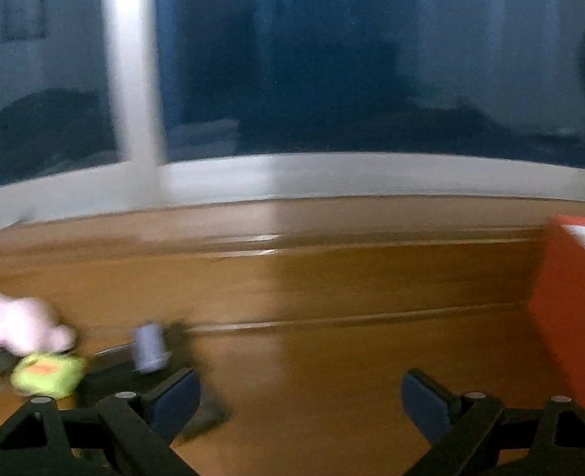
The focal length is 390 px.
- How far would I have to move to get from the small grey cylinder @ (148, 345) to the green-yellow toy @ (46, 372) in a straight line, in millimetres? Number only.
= 100
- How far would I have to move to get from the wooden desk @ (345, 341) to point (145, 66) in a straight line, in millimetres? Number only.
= 341
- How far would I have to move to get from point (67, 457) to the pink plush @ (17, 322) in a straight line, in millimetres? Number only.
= 315
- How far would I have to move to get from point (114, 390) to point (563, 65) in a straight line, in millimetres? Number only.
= 627
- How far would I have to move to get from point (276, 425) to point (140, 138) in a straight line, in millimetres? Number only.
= 316
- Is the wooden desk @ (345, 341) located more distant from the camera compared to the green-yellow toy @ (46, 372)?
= yes
